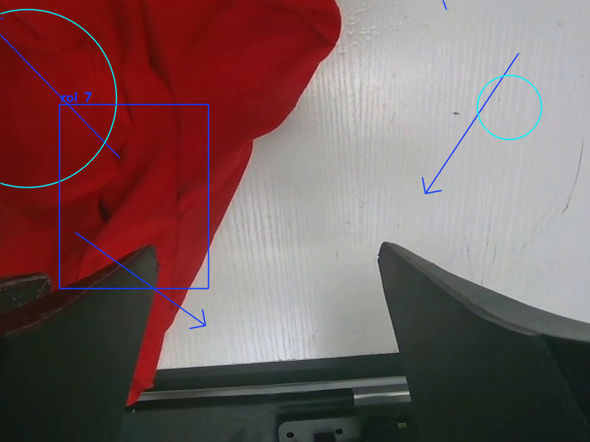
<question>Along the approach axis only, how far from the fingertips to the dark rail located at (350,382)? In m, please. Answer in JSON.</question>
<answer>{"estimate_m": 0.010}</answer>
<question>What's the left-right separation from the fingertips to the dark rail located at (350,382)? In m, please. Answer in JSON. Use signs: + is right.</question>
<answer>{"right_m": 0.066}</answer>
